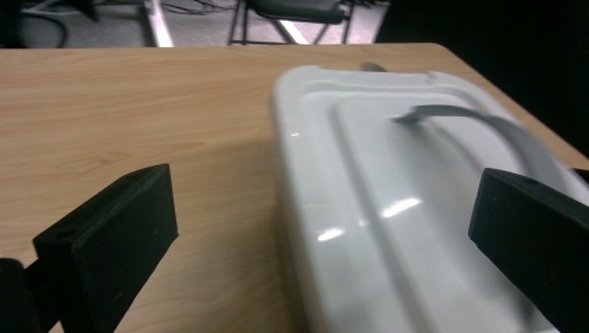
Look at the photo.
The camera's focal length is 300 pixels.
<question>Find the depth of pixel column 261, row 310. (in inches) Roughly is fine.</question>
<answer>roughly 9 in</answer>
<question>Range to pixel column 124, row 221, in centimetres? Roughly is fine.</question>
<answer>roughly 7 cm</answer>
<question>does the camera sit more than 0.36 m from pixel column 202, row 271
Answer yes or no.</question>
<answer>no</answer>
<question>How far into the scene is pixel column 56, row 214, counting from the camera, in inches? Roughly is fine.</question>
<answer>roughly 10 in</answer>
